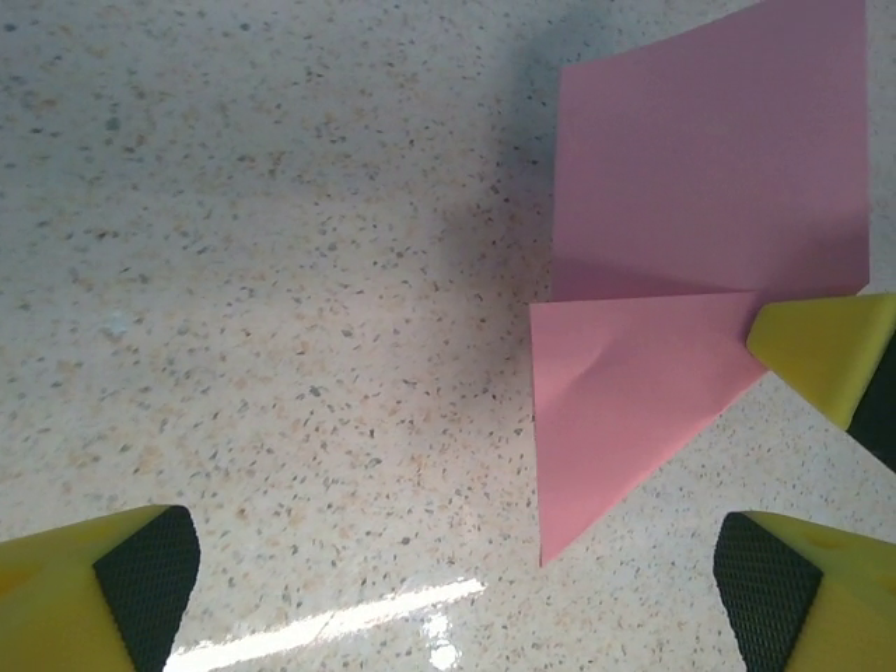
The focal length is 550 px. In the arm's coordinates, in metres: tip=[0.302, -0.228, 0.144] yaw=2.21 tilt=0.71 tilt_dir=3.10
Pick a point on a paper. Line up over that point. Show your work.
Paper: at (710, 175)
Spot straight below the gripper: (294, 443)
Offset right in the image ≈ 0.114 m
Offset up in the image ≈ 0.093 m
Image right, in the arm's axes = (cos(yaw), sin(yaw)) = (cos(2.21), sin(2.21)) = (-0.597, 0.803)
Image up, in the arm's axes = (-sin(yaw), cos(yaw)) = (-0.803, -0.597)
Move = offset right × image right + offset up × image up = 0.114 × (-0.597, 0.803) + 0.093 × (-0.803, -0.597) = (-0.143, 0.036) m
Goal = tip + move = (0.302, -0.228) + (-0.143, 0.036) = (0.159, -0.192) m
Distance to move = √((-0.143)² + 0.036²) = 0.147 m
Lined up before moving (within 0.02 m)? 0.147 ≥ 0.02, so no
